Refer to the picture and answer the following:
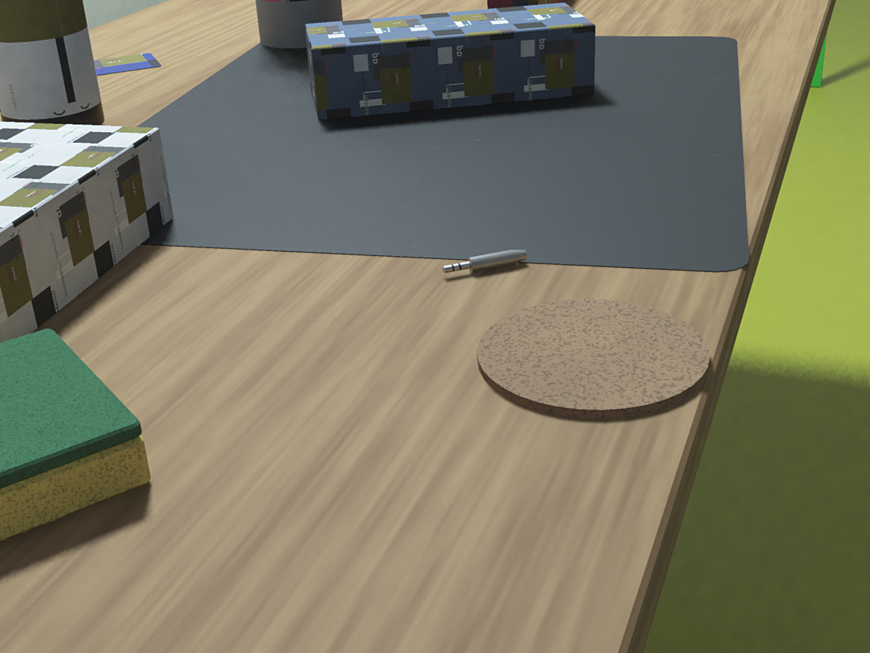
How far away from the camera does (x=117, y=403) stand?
0.404 metres

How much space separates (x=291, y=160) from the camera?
2.346 feet

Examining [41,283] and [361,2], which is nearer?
[41,283]

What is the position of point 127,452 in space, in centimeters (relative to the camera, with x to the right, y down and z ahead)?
(-10.7, 4.4, 39.3)

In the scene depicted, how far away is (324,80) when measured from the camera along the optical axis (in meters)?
0.778

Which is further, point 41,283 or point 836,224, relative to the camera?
point 836,224

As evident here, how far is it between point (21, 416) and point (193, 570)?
3.61 inches

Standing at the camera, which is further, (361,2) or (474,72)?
(361,2)

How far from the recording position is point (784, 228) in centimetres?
231.1

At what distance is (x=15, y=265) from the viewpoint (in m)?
0.498

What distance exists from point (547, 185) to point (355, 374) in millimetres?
233

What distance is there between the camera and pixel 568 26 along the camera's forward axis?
78.9 cm

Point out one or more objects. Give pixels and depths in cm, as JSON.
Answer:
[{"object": "box", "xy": [449, 60], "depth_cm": 78.5}]

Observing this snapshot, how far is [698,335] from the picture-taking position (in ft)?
1.561

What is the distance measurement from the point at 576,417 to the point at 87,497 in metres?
0.181

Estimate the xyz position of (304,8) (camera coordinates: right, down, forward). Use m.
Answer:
(-0.112, -0.274, 0.971)

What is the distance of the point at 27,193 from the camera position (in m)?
0.527

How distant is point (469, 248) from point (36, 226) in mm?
209
